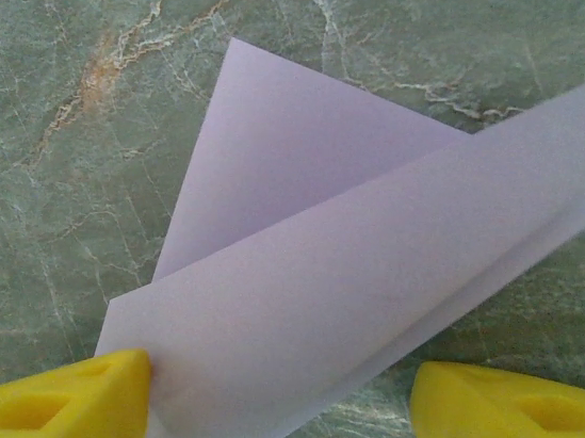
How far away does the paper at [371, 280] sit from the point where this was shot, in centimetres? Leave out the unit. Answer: 8.1
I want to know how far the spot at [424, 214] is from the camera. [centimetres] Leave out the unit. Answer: 7.8
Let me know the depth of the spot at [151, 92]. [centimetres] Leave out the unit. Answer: 10.2
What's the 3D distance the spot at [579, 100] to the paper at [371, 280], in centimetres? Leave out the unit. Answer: 4.8
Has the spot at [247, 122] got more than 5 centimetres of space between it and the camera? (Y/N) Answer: Y
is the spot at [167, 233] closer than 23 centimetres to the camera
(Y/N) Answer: Y
